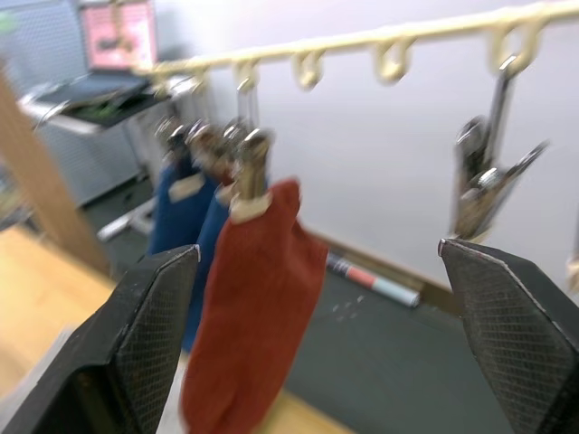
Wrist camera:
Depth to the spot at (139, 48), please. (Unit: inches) Maybe 45.5 in.
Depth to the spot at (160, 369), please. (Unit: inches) Maybe 2.9 in.
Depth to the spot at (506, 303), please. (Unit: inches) Maybe 2.9 in.
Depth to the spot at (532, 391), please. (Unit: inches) Maybe 2.6 in.
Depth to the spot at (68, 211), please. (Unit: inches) Maybe 18.1 in.
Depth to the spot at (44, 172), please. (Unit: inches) Maybe 16.6 in.
